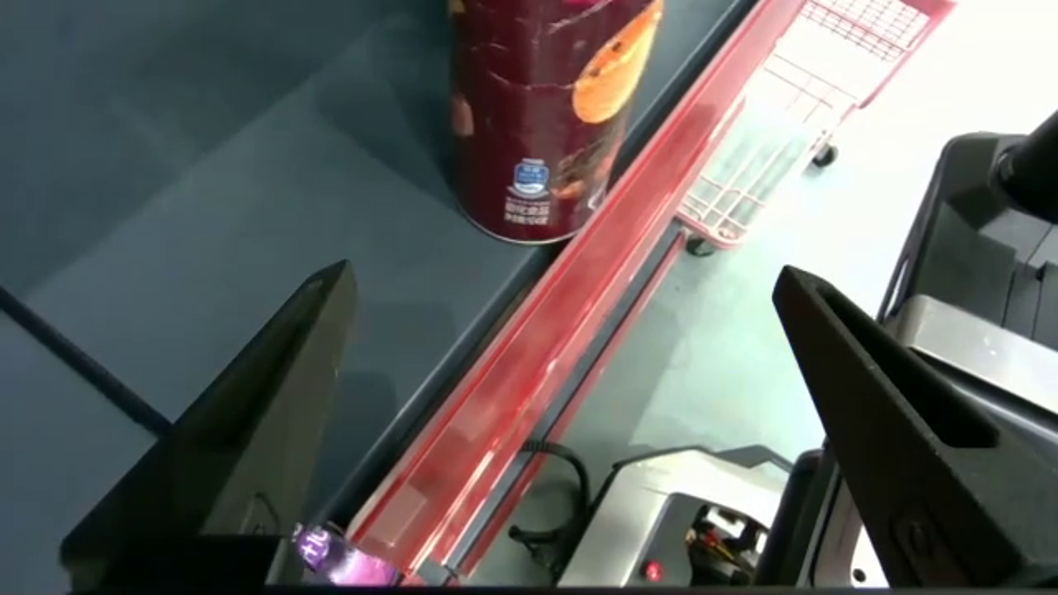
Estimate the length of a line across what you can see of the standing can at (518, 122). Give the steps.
Physical size ≈ 6.0 cm
Opposite edges: (452, 122), (627, 122)
Size in the image = 627 - 452 = 175 px
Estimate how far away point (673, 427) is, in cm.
115.9
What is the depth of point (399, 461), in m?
0.185
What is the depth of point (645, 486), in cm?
90.9
